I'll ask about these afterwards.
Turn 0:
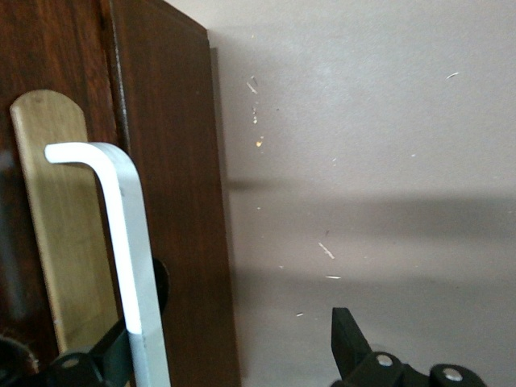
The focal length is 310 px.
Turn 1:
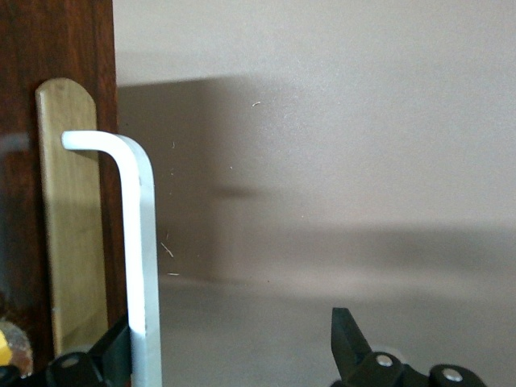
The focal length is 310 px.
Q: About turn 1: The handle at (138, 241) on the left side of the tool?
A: Yes
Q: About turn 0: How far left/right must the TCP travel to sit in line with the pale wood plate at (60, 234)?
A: 7.3 cm left
